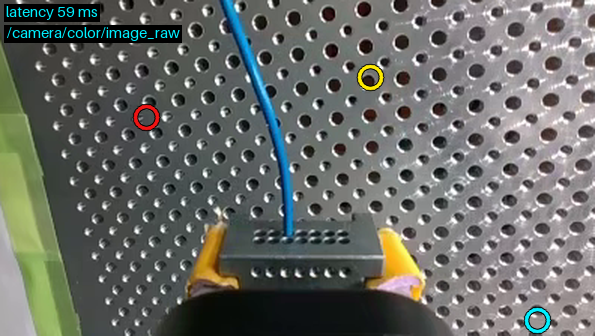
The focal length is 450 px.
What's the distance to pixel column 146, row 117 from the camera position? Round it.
Approximately 0.30 meters.
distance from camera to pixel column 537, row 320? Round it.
Approximately 0.30 meters.
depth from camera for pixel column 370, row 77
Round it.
Approximately 0.27 meters.
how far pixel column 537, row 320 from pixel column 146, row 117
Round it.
Approximately 0.29 meters.
